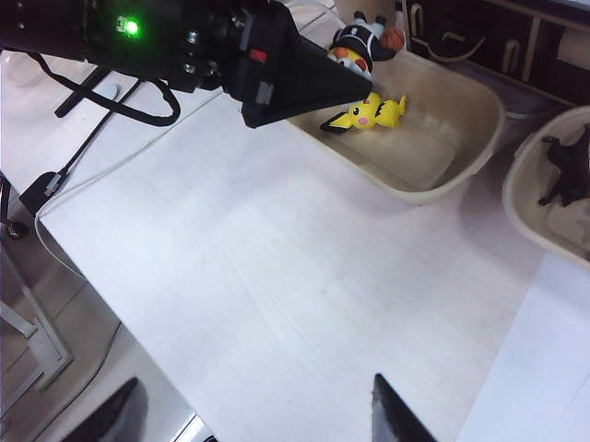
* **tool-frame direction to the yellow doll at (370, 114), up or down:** down
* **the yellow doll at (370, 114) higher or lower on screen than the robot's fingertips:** higher
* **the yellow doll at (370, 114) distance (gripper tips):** 31 centimetres
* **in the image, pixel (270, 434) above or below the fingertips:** below
